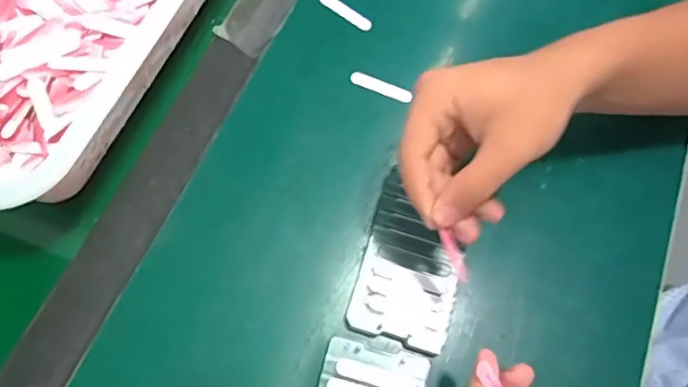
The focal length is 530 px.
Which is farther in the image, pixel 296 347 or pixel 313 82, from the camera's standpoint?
pixel 313 82

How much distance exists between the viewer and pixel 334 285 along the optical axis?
370 mm

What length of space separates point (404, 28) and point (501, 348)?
0.271 m

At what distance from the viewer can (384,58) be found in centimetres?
43.9

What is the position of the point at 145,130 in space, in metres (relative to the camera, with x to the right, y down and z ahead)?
(-0.153, -0.049, 0.408)

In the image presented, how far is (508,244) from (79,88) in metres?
0.318

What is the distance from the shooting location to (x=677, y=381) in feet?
1.206

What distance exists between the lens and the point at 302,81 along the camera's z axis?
0.425 metres

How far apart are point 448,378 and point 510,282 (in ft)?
0.262

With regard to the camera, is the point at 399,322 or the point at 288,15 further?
the point at 288,15

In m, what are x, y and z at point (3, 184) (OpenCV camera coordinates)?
(-0.210, -0.006, 0.325)

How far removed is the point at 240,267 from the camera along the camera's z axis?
37.1cm

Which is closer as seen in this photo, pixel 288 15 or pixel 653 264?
pixel 653 264

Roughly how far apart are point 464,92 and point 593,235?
7.07 inches

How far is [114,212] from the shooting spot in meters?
0.377

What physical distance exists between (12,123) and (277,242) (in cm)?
19.4

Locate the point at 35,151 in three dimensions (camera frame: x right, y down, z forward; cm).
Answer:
(-20.2, -2.7, 34.6)

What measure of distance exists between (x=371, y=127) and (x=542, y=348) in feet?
0.663

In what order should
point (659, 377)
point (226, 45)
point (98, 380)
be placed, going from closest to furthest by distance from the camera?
point (98, 380)
point (659, 377)
point (226, 45)

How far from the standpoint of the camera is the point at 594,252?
0.391 metres

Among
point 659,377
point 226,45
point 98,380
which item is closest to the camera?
point 98,380

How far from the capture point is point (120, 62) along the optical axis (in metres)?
0.371

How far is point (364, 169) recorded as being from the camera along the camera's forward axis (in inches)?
15.86
